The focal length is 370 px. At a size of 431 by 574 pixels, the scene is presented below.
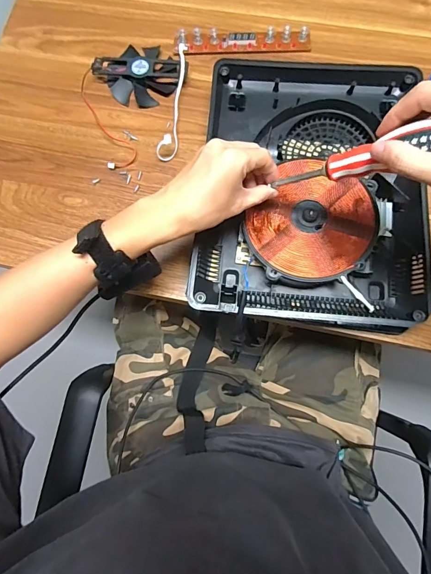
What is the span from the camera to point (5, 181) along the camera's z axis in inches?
20.89

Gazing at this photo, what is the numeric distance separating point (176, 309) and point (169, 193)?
332 mm

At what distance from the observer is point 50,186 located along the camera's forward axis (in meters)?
0.527

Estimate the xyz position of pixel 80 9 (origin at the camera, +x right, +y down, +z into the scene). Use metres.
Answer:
(-0.223, -0.458, 0.594)

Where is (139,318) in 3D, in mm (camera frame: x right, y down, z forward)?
(-128, 52, 625)

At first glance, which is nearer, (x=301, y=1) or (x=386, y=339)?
(x=386, y=339)

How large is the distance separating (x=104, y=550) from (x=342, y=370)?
1.473 feet

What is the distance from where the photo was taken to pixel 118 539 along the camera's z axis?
29.1 centimetres

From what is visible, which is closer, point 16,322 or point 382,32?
point 16,322

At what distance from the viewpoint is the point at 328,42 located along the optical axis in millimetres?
555

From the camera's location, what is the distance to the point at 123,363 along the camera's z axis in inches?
24.68

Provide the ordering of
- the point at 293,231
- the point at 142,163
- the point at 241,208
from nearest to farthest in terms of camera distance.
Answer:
the point at 241,208, the point at 293,231, the point at 142,163

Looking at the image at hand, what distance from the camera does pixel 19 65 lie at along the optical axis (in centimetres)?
56.6

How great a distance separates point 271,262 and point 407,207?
0.183 meters

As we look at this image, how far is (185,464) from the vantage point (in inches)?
18.13

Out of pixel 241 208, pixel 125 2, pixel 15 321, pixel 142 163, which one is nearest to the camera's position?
pixel 15 321

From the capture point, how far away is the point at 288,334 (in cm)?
67.1

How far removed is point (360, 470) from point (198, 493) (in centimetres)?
32.9

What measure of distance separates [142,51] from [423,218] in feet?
1.546

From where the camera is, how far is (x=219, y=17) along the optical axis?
0.574 metres

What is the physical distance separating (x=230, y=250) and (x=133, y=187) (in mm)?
172

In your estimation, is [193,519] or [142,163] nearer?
[193,519]

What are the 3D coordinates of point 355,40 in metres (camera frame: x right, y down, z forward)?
(0.216, -0.378, 0.556)
